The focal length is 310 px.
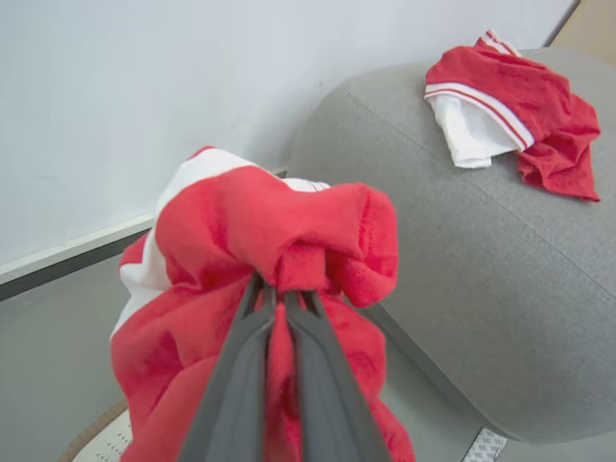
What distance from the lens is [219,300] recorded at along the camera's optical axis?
9.7 cm

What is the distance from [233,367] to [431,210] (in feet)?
1.22

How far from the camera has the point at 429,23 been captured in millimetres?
724

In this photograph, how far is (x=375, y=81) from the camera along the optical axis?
18.35 inches

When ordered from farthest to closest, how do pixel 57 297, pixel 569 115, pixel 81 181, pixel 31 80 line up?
pixel 57 297 → pixel 81 181 → pixel 569 115 → pixel 31 80

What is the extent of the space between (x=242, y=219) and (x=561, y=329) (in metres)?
0.38

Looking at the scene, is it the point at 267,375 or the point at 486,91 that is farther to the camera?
the point at 486,91

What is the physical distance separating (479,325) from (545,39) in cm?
141.7

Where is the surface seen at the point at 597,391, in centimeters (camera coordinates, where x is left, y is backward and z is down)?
(-29.6, -32.8, 16.4)

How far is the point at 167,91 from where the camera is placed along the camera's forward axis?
1.374 ft

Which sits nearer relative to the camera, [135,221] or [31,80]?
[31,80]

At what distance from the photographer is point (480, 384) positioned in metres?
0.41

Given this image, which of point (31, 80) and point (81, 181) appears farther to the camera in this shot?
point (81, 181)

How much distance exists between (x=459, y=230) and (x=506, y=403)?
23.1 centimetres

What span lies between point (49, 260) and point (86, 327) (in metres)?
0.12

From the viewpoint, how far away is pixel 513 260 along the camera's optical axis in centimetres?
35.3

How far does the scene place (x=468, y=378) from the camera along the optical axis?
16.71 inches

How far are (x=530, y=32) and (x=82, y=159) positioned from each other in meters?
1.44

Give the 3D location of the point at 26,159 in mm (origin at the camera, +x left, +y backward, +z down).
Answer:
(346, -344, -90)

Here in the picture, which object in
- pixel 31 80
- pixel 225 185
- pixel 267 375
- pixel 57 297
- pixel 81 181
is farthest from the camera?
pixel 57 297

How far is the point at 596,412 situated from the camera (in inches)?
13.26

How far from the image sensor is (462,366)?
0.42 m

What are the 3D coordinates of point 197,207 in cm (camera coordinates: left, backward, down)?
(3.9, -10.8, -0.8)
